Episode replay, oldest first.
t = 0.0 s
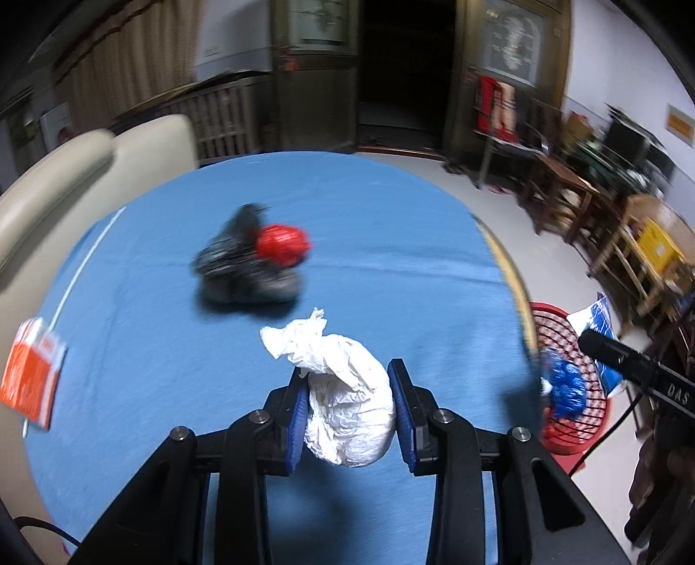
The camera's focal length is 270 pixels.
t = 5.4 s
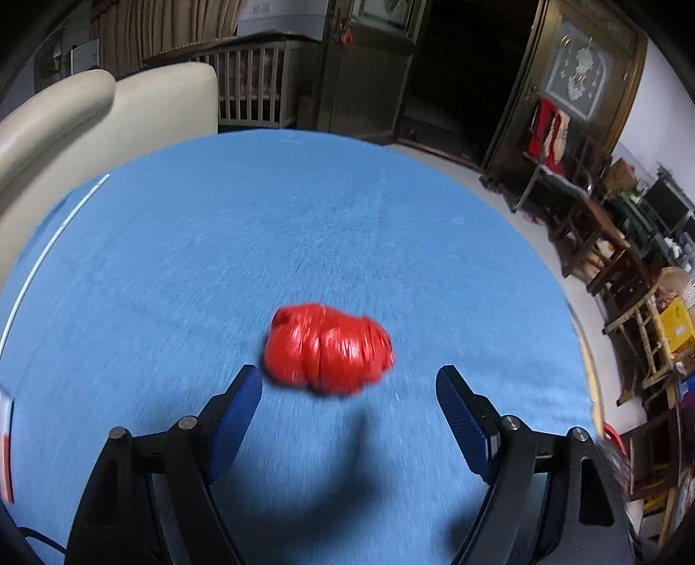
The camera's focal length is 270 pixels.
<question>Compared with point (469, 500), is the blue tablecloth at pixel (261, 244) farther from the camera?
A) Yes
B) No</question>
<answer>A) Yes</answer>
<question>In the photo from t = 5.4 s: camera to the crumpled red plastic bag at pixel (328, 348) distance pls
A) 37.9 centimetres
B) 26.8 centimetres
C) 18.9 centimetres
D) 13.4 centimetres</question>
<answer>D) 13.4 centimetres</answer>
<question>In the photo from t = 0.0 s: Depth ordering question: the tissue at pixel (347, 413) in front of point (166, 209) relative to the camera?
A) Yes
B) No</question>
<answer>A) Yes</answer>
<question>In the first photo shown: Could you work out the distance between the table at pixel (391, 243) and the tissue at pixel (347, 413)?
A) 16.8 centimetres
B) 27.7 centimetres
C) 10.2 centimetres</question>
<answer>B) 27.7 centimetres</answer>
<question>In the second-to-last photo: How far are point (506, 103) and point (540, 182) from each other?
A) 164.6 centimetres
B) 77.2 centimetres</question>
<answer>B) 77.2 centimetres</answer>
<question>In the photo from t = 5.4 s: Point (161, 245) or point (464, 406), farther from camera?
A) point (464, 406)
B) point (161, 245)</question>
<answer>B) point (161, 245)</answer>
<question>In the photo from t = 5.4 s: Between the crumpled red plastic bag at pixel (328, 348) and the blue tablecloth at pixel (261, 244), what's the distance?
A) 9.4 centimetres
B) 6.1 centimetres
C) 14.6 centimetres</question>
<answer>C) 14.6 centimetres</answer>
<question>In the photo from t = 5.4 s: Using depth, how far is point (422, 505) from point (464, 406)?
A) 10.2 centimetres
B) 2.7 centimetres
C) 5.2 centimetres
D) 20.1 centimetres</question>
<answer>A) 10.2 centimetres</answer>
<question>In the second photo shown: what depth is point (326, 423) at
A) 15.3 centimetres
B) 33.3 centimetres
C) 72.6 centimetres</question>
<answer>A) 15.3 centimetres</answer>
